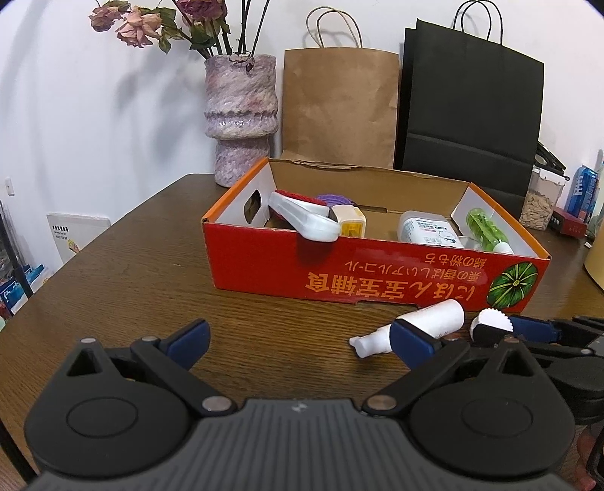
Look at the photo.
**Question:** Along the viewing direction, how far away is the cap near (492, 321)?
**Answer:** 18.5 centimetres

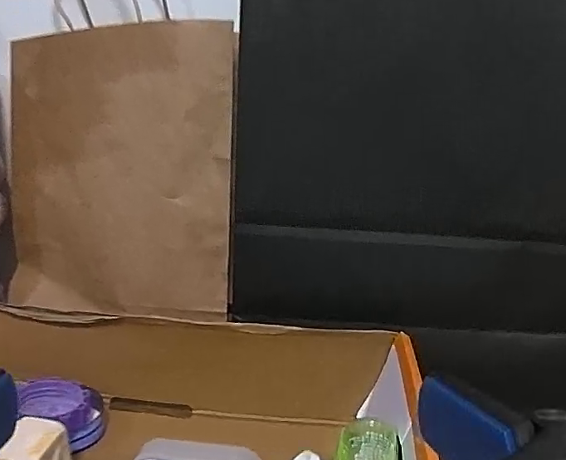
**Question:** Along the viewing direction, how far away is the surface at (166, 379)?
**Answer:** 39.5 centimetres

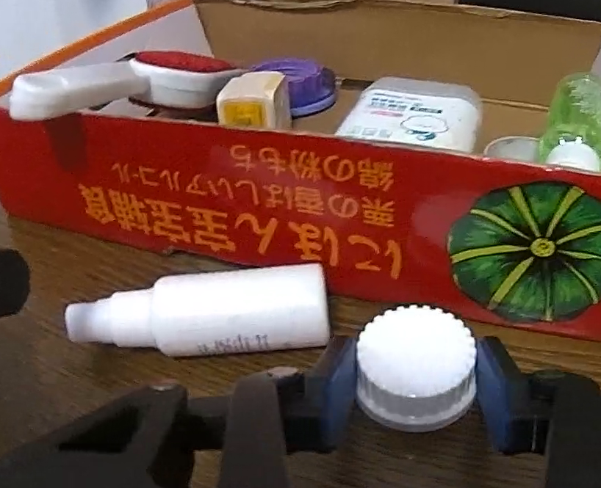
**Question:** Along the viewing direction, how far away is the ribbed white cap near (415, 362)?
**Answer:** 13.1 centimetres

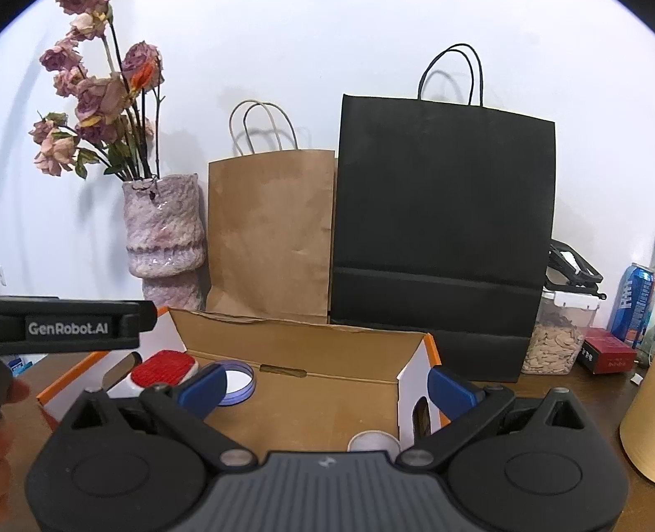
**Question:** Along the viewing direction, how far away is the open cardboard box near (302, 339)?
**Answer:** 33.7 centimetres

